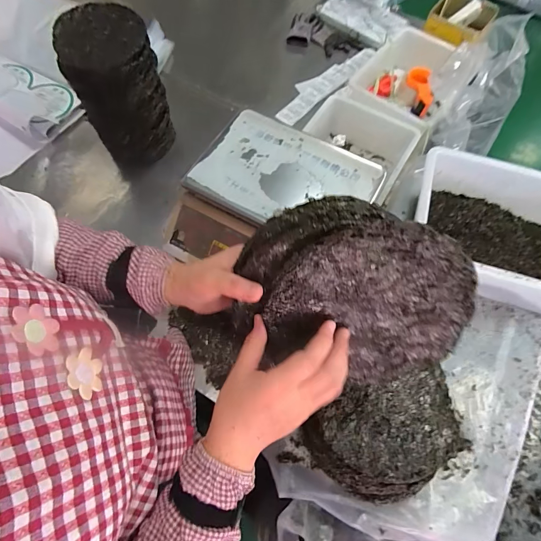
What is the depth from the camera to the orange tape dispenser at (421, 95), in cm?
103.6
